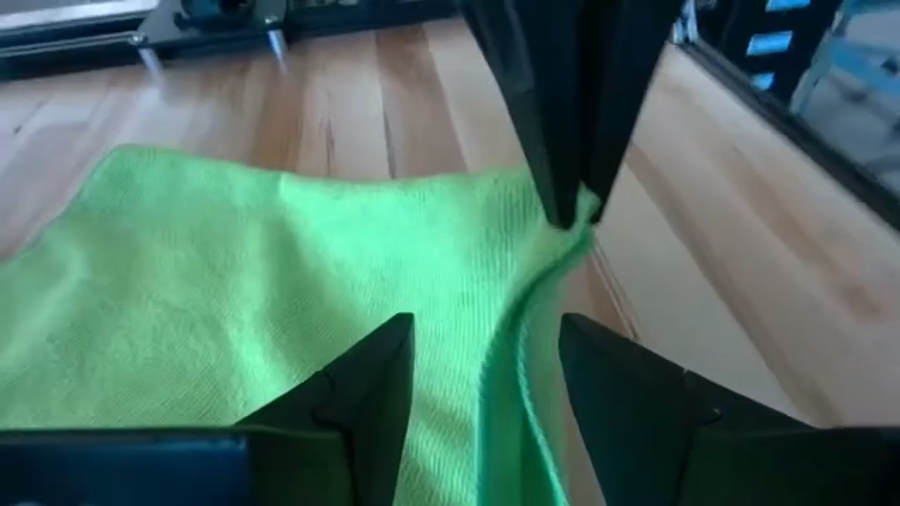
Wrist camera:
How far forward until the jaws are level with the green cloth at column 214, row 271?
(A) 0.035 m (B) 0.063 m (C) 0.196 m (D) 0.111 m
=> D
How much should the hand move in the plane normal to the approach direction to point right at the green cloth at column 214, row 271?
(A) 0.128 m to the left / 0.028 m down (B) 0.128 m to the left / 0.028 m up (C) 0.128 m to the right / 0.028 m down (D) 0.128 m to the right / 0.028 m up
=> A
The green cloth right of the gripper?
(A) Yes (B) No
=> B
